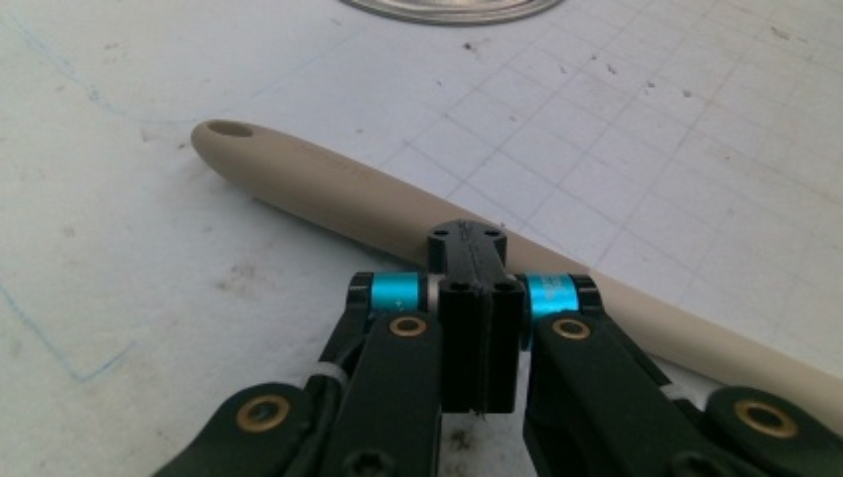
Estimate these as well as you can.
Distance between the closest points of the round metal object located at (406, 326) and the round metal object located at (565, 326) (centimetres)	2.2
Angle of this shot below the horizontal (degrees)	58
